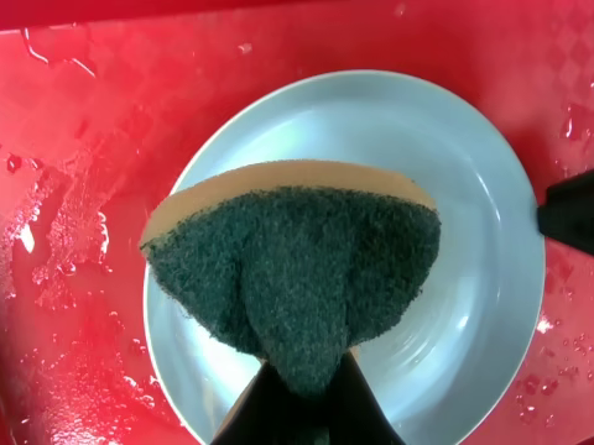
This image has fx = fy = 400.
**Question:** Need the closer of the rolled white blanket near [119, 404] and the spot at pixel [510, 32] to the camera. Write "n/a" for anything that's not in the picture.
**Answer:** n/a

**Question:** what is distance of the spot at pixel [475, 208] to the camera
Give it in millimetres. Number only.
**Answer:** 197

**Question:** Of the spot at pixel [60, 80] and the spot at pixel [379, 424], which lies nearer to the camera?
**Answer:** spot at pixel [379, 424]

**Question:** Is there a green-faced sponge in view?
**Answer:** yes

